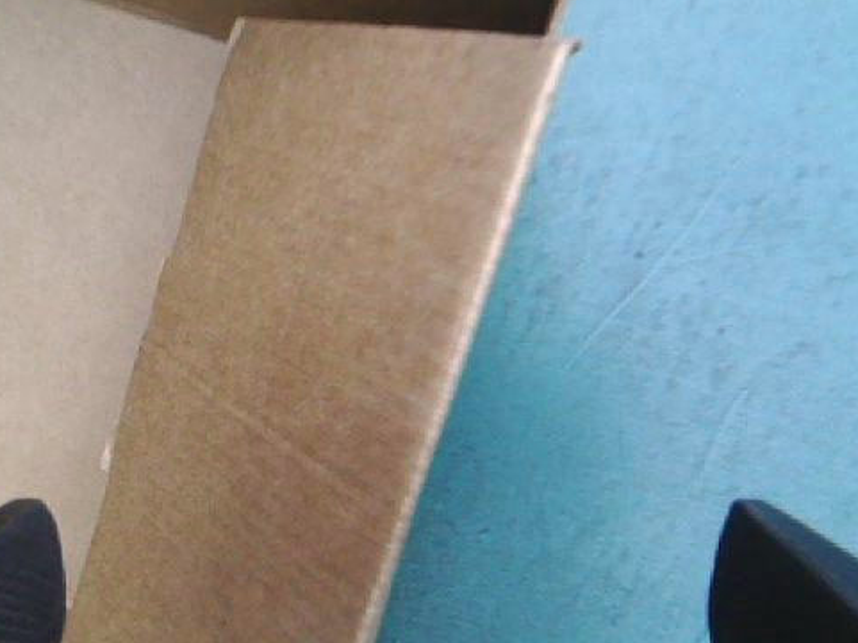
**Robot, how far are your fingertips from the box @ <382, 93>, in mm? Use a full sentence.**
Distance from the claw tips to the box @ <382, 93> is estimated at 87 mm.

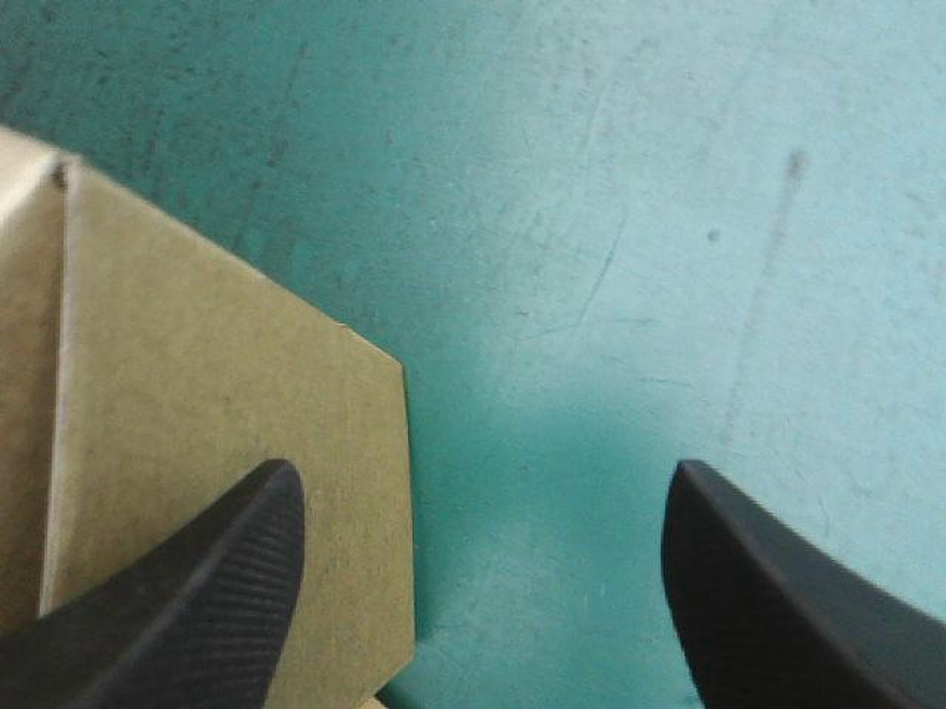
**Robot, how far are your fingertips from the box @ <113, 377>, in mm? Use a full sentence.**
Distance from the claw tips to the box @ <113, 377> is estimated at 60 mm.

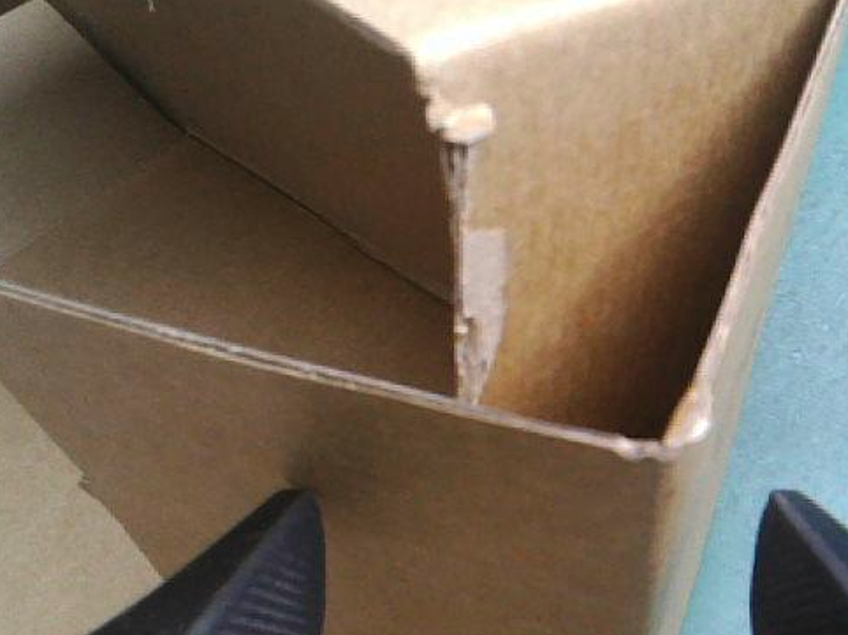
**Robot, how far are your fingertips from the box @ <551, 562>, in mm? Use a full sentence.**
Distance from the claw tips to the box @ <551, 562> is estimated at 8 mm.

